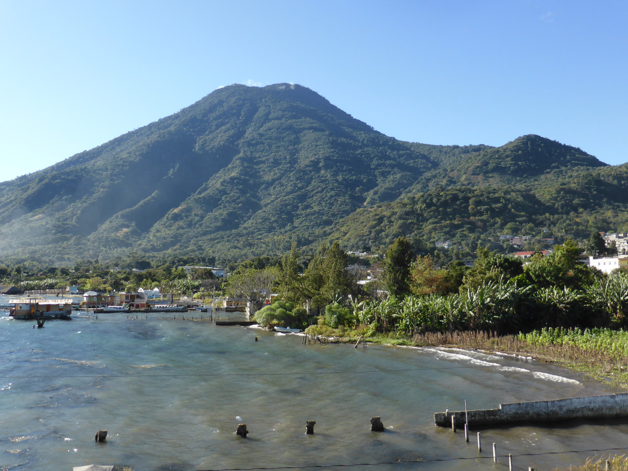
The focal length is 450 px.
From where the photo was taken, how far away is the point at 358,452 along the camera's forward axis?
50.7ft

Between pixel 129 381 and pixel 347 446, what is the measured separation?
16.4m

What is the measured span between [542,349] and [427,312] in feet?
30.9

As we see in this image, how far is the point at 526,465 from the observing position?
45.4 ft

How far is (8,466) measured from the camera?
14.9 metres

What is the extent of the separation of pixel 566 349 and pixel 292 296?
1272 inches

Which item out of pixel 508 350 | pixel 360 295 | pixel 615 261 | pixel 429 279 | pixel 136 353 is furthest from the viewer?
pixel 615 261

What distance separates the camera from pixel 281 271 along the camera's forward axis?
242ft

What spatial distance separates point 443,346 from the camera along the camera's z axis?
3452 centimetres

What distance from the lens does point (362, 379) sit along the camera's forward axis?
85.7 ft

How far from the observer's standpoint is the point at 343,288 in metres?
49.2

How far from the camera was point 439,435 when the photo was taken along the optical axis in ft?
54.7

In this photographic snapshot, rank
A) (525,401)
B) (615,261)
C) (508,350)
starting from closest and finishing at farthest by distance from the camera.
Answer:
(525,401) < (508,350) < (615,261)

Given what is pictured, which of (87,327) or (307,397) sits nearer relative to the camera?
(307,397)

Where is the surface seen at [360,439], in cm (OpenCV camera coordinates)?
(171, 754, 1664)

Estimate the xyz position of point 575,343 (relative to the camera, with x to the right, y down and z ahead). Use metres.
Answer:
(16.91, 6.99, 29.28)

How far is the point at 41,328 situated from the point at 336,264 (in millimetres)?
37155

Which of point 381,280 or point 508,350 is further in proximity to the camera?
point 381,280

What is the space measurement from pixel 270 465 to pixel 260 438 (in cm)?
267

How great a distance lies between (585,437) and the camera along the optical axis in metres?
15.9

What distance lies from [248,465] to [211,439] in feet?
10.1

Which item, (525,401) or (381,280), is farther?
(381,280)

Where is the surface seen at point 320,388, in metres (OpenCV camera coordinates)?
(0.34, 8.32, 24.40)
